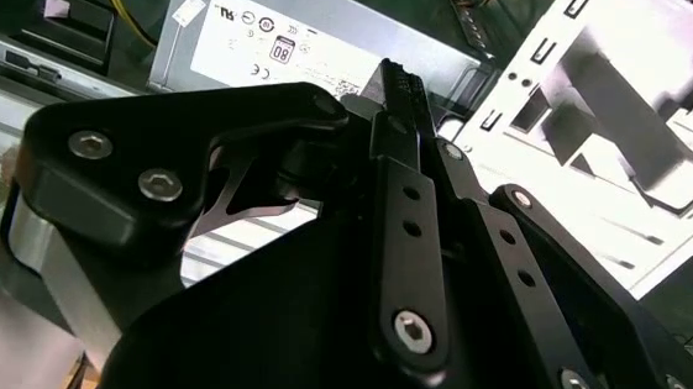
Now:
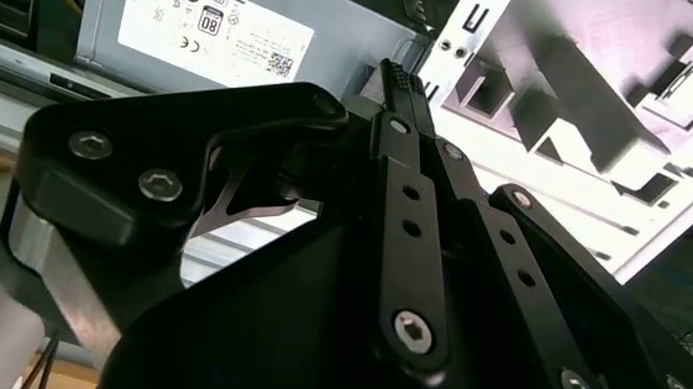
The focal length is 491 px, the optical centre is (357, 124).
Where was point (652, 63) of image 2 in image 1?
[684, 79]
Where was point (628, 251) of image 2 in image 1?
[652, 260]
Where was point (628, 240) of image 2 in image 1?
[651, 249]
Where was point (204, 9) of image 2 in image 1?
[277, 39]
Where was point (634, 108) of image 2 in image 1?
[665, 122]
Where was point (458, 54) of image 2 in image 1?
[524, 84]
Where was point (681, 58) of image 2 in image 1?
out of view
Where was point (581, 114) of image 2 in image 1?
[620, 132]
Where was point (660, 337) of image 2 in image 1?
on the gripper
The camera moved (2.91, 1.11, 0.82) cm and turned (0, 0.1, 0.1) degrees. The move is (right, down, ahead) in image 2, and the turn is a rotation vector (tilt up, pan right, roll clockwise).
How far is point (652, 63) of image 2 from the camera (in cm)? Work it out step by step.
Same point in image 1: (684, 79)
Lens distortion: small
Corrected for the turn = (684, 79) rotated by (0, -0.1, -0.1) degrees = (683, 78)
Disparity in x = 683 − 652 = 31 px
Pixels from centre = 683 − 357 = 326 px
Depth = (focal length × move right − pixels from centre × move ahead) ÷ disparity = (491 × 2.91 − 326 × 0.82) ÷ 31 = (1428.81 − 267.32) ÷ 31 = 1161.49 ÷ 31 = 37.5 cm
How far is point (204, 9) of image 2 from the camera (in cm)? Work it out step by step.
Same point in image 1: (277, 39)
Lens distortion: small
Corrected for the turn = (277, 39) rotated by (0, -0.1, -0.1) degrees = (276, 39)
Disparity in x = 276 − 204 = 72 px
Pixels from centre = 276 − 357 = -81 px
Depth = (focal length × move right − pixels from centre × move ahead) ÷ disparity = (491 × 2.91 − (-81) × 0.82) ÷ 72 = (1428.81 − (-66.42)) ÷ 72 = 1495.23 ÷ 72 = 20.8 cm
